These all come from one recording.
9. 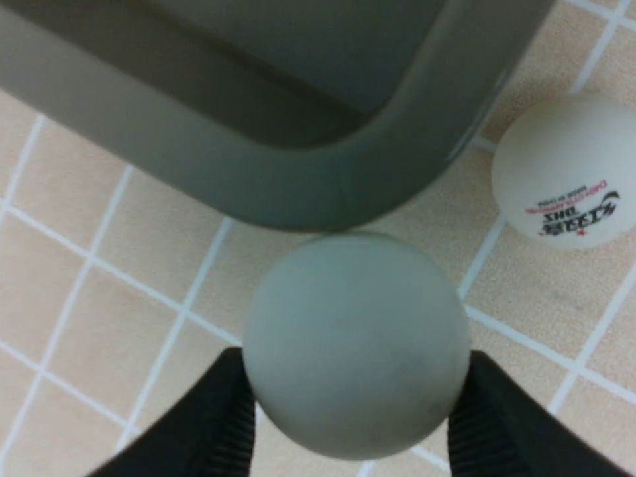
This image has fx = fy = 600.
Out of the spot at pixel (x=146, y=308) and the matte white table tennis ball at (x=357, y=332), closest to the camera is the matte white table tennis ball at (x=357, y=332).
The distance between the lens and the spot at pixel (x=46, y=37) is 110 millimetres.
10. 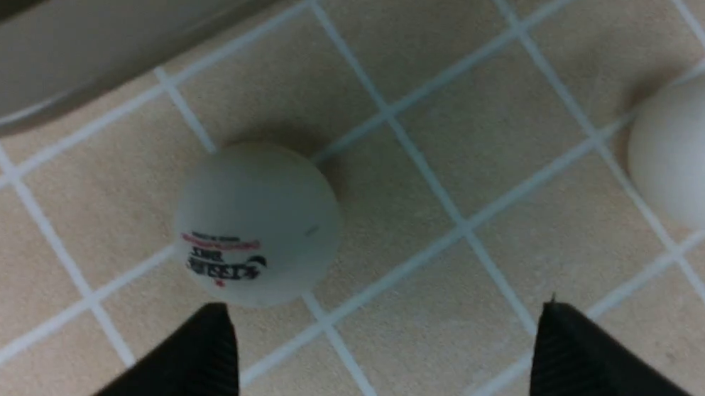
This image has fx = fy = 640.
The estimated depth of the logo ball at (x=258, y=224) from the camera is 140 millimetres.
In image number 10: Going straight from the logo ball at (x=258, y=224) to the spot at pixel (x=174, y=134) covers 56 millimetres.
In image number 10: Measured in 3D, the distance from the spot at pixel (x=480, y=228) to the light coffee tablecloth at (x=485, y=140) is 26 millimetres.
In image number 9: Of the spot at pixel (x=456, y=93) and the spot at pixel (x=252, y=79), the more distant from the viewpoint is the spot at pixel (x=252, y=79).
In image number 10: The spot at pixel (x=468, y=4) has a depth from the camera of 193 millimetres.
